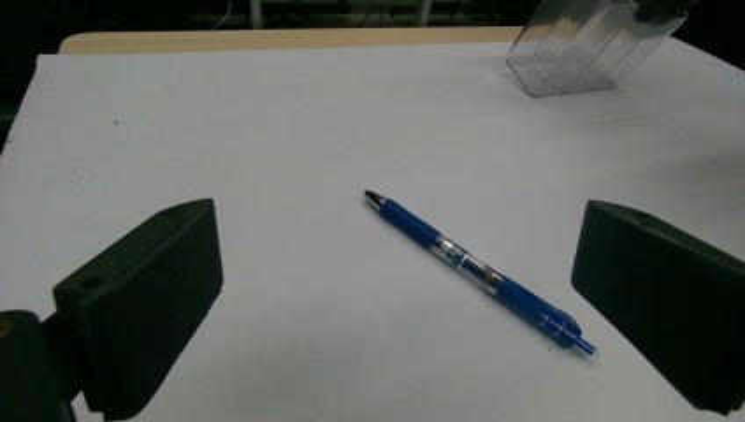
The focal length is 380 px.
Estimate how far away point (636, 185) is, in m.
0.300
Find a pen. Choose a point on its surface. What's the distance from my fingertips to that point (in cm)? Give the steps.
Where the fingertips would meet: pixel (406, 217), depth: about 11.2 cm
Pen: pixel (552, 320), depth: about 19.3 cm
Ahead = object depth - fingertip depth = 19.3 - 11.2 = 8.1 cm
Right of the fingertips: about 8.2 cm
Down from the fingertips: about 5.4 cm
Distance = sqrt(ahead^2 + right^2 + down^2) = sqrt(8.1^2 + 8.2^2 + 5.4^2) = 12.7 cm
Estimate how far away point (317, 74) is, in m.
0.352
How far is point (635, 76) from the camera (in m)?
0.450
